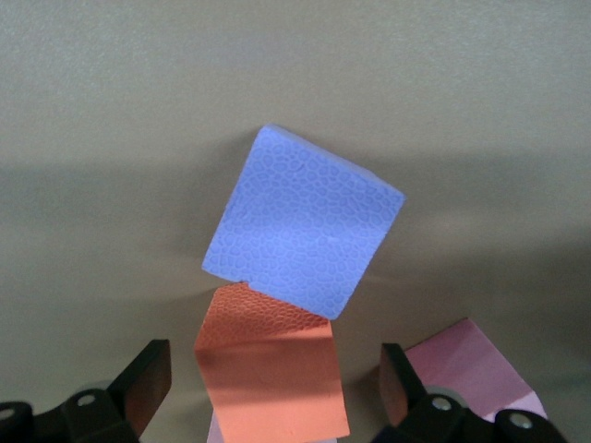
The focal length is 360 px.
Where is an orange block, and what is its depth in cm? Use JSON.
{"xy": [265, 353], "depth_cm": 15.1}
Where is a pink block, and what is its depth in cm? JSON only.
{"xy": [458, 360], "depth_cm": 19.8}
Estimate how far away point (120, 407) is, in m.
0.110
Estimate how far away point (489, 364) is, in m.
0.187
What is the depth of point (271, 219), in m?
0.130
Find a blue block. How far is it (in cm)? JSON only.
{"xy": [308, 217], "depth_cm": 13.0}
